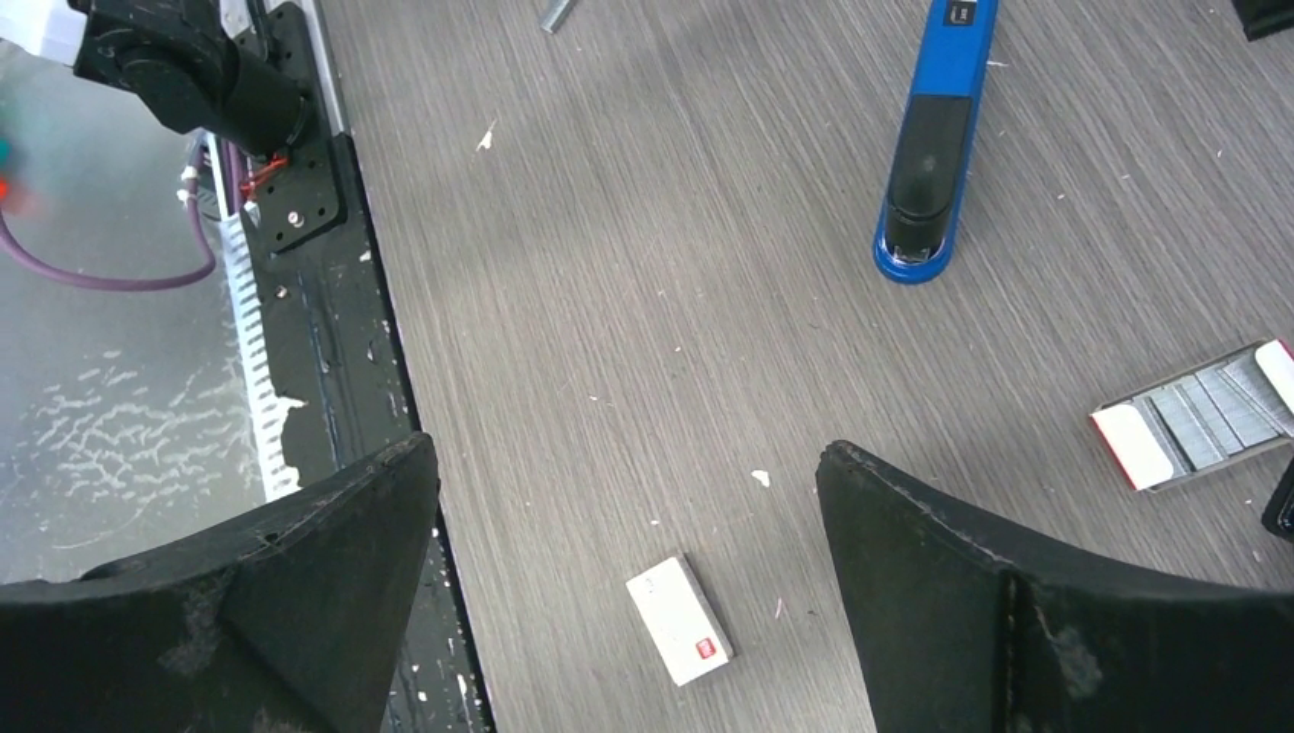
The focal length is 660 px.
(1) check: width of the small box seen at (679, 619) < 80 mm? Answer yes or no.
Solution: yes
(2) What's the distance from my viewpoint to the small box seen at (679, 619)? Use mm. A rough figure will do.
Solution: 327
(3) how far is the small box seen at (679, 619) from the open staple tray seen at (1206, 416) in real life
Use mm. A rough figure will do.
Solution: 246
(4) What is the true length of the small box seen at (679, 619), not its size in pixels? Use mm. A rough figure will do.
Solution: 56
